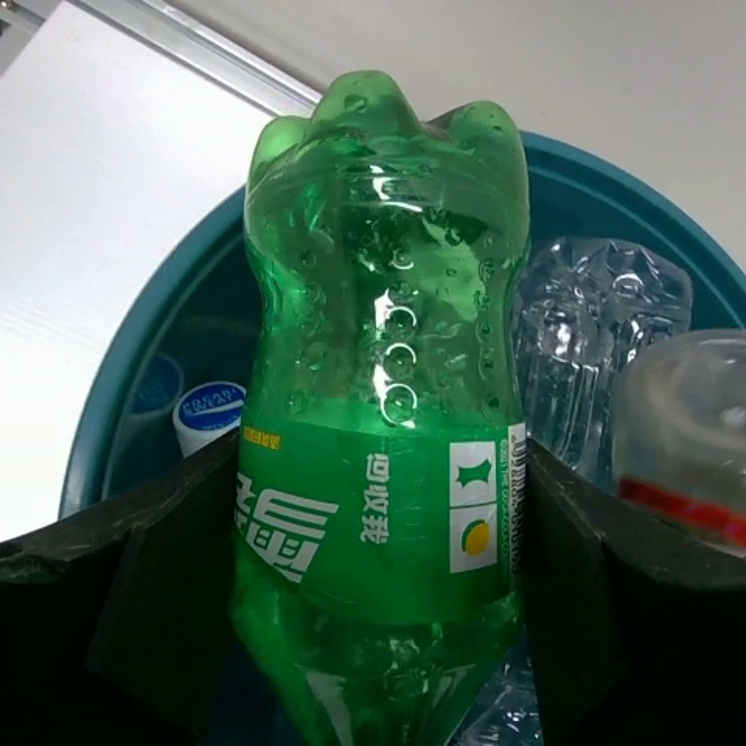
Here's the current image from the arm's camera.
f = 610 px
fingertips—the green bottle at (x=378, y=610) distance in centimetres? Say it as you would aloud. Five centimetres.
